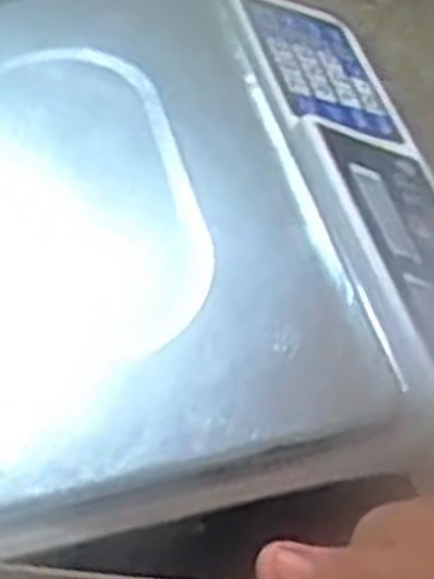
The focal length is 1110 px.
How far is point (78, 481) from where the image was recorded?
43.7 centimetres

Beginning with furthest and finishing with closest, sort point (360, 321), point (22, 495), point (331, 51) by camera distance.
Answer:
point (331, 51), point (360, 321), point (22, 495)

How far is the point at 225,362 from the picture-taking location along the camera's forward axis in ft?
1.539

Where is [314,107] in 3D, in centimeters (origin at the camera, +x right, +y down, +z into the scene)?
(5.5, -10.2, 61.9)

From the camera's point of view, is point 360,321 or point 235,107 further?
point 235,107

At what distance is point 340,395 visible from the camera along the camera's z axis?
461 millimetres

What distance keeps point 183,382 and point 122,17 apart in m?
0.248

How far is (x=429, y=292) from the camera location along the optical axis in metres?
0.540

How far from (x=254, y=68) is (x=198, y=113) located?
0.266 feet

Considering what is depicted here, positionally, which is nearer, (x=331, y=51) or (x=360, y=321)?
(x=360, y=321)

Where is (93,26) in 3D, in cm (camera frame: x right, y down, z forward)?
(-6.9, -14.9, 61.4)

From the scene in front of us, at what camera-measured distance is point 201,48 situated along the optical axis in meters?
0.578

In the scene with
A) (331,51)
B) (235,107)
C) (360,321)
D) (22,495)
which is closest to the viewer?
(22,495)

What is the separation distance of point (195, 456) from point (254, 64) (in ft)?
0.837

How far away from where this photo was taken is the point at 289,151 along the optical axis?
560 millimetres

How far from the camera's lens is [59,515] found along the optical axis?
0.441 metres

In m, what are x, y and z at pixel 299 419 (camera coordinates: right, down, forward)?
(0.032, 0.051, 0.453)

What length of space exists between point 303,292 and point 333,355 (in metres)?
0.032

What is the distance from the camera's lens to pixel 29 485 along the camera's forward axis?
1.434ft

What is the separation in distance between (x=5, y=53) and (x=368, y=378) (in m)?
0.280

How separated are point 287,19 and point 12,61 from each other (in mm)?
189

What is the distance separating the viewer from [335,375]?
0.467 meters

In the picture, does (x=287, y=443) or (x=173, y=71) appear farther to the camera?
(x=173, y=71)
